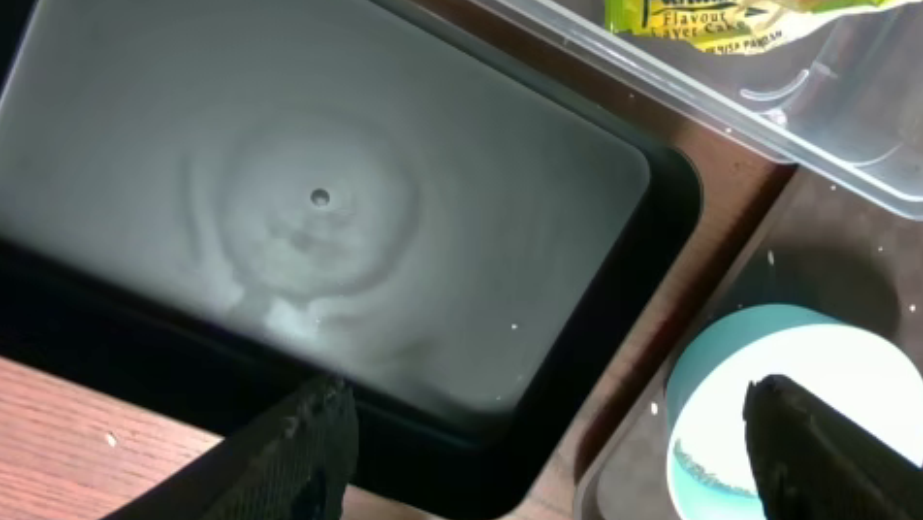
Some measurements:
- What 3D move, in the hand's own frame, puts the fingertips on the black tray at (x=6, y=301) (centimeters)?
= 21.8 left / 8.1 down / 13.4 forward
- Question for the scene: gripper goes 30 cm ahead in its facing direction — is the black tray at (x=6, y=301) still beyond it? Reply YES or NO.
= NO
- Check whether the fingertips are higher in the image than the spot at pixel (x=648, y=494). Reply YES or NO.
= YES
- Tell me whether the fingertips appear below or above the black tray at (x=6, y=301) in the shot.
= below
